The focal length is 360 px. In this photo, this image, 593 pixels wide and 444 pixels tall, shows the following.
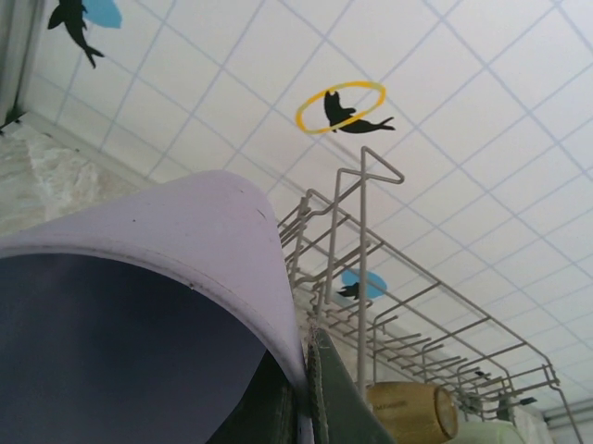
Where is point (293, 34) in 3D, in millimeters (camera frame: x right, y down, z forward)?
(-2, -197, 376)

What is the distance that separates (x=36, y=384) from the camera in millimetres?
104

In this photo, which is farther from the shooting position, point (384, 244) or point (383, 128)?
point (384, 244)

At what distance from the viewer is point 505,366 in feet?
2.450

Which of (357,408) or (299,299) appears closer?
(357,408)

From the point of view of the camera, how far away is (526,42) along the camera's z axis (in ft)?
1.177

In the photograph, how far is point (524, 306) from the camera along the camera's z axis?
0.618 m

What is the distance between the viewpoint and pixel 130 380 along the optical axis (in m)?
0.124

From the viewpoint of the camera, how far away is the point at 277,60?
1.297 ft

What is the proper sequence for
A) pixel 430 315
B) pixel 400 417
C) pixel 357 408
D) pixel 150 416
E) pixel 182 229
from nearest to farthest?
pixel 357 408, pixel 182 229, pixel 150 416, pixel 400 417, pixel 430 315

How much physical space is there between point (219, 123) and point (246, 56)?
3.59 inches

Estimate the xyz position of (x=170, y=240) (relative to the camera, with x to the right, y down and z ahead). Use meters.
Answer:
(-0.025, 0.003, 0.072)

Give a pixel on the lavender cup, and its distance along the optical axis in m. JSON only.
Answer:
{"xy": [139, 277], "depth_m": 0.138}

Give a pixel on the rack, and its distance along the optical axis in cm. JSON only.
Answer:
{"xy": [417, 306], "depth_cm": 64.9}

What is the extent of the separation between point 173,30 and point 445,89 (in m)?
0.301

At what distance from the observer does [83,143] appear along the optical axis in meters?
0.476

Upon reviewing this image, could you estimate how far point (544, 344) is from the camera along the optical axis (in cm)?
68.3

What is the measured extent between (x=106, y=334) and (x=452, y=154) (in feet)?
1.420

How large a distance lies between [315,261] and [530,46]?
390mm
